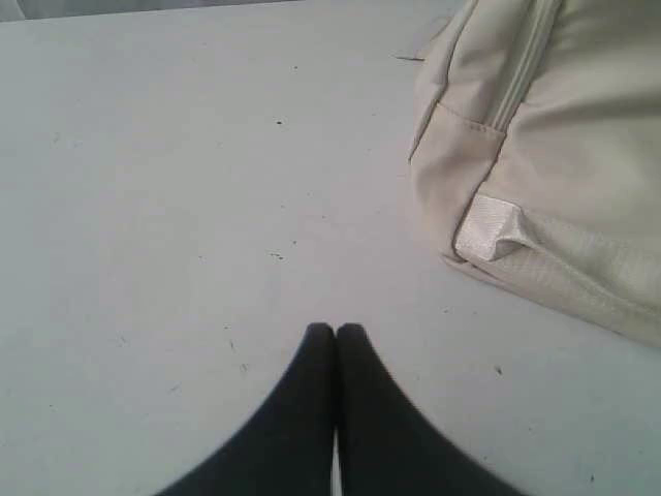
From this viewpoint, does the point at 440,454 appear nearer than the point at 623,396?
Yes

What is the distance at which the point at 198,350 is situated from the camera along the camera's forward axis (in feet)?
0.904

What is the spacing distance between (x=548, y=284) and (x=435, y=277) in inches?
2.39

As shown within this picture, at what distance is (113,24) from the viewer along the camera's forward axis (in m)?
0.624

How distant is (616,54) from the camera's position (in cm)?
25.9

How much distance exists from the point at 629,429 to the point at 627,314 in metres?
0.060

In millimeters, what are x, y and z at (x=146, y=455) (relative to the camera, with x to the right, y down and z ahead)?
(-84, 106, 236)

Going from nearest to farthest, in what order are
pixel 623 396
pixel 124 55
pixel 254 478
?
pixel 254 478 < pixel 623 396 < pixel 124 55

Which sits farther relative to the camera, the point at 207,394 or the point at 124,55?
the point at 124,55

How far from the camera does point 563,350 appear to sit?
259 mm

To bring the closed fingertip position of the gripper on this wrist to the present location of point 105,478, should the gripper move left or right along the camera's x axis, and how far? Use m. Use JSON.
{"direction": "left", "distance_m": 0.101}

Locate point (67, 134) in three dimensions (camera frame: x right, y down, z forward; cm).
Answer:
(-22.5, -7.8, 44.3)

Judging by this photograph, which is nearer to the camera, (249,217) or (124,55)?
(249,217)

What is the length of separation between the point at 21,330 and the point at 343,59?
14.75 inches

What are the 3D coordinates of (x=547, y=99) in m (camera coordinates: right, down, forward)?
(0.123, -0.070, 0.287)

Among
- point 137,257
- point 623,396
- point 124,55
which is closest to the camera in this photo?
point 623,396

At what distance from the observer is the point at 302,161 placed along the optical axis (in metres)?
0.394

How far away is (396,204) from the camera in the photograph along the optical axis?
1.148 feet

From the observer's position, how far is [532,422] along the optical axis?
232 millimetres

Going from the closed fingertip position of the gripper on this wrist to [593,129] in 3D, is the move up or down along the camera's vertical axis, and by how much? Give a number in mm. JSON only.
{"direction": "up", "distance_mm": 84}

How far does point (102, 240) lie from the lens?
13.47 inches

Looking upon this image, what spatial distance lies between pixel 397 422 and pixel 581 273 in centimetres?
23.2

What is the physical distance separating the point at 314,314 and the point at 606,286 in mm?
156

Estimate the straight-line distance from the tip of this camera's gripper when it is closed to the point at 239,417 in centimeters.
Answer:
14.6

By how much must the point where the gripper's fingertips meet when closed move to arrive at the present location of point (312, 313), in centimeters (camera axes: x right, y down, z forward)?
(-1.1, 1.8, 16.8)

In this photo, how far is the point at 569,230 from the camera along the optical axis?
0.928 feet
